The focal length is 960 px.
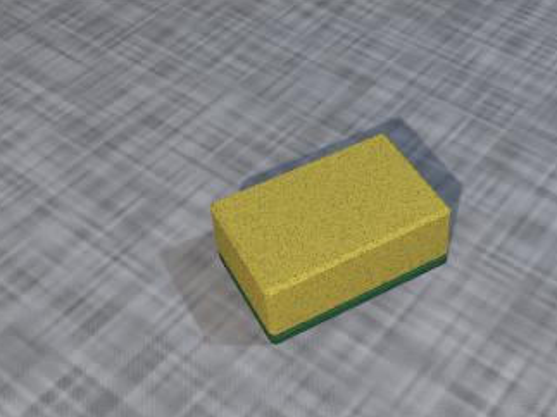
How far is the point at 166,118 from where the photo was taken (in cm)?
52.9

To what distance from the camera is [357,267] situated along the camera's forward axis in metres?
0.413

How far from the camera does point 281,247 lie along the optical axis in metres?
0.411

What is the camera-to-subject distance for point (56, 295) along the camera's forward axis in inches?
17.83

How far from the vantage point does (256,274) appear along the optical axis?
404 mm

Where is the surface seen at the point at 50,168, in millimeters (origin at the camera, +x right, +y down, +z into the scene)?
(-117, -21, 510)

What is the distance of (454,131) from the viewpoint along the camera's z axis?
505 mm

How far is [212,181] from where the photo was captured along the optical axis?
1.620 ft

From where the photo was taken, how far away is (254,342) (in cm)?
42.6
